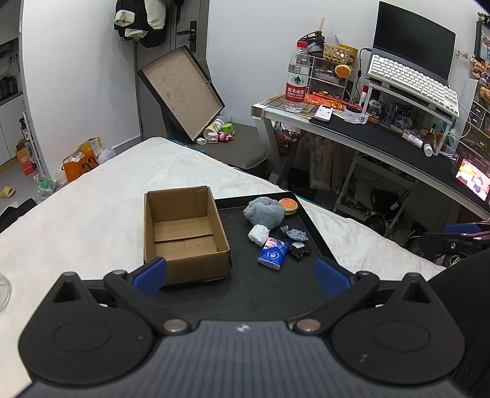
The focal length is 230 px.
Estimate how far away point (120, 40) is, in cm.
120.2
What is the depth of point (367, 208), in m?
0.947
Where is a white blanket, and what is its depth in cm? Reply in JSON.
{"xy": [87, 230], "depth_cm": 52.4}
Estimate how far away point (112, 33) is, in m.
1.106
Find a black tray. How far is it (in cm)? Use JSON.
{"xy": [256, 292], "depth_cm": 43.9}
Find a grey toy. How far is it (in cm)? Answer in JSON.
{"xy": [264, 210], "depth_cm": 54.1}
